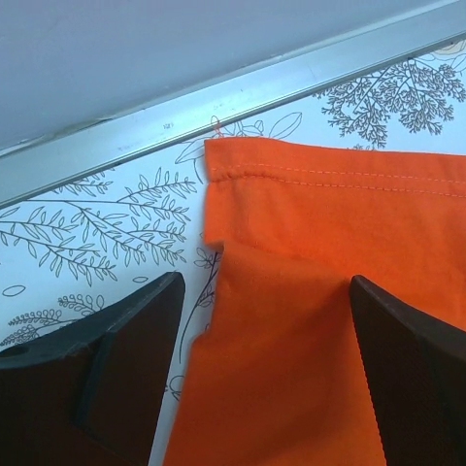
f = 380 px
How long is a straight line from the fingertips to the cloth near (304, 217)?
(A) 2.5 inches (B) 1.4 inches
B
